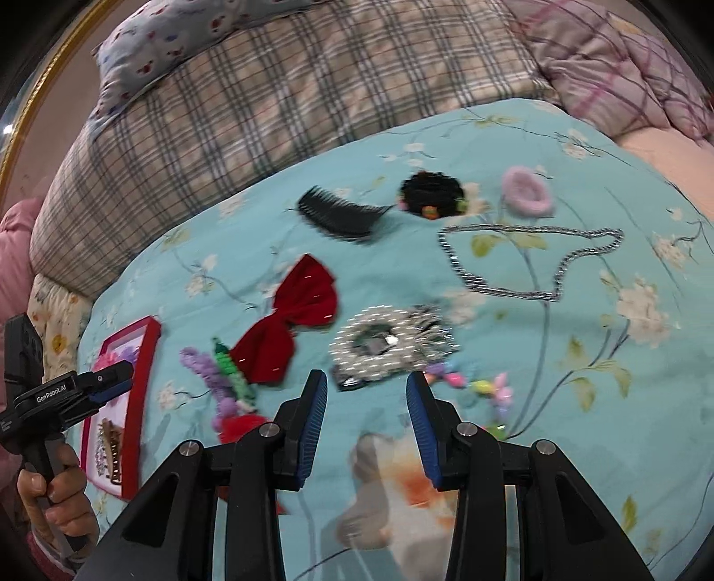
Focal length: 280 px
Given point [401, 302] and point [467, 357], the farther one from the lens is point [401, 302].
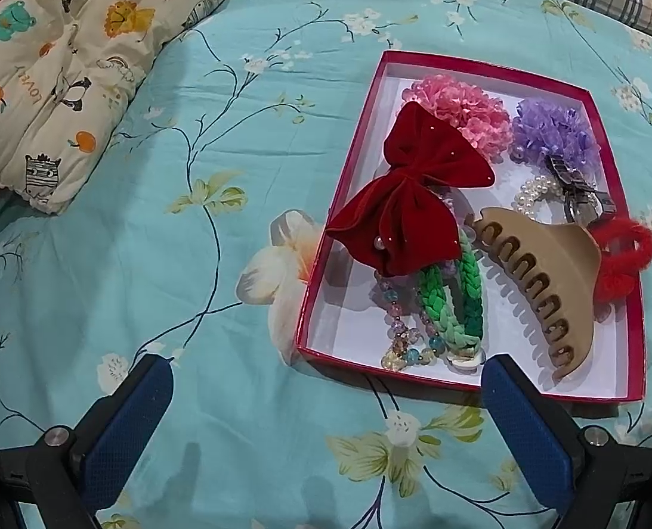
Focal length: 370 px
Given point [558, 49] and point [327, 370], the farther one from the lens is point [558, 49].
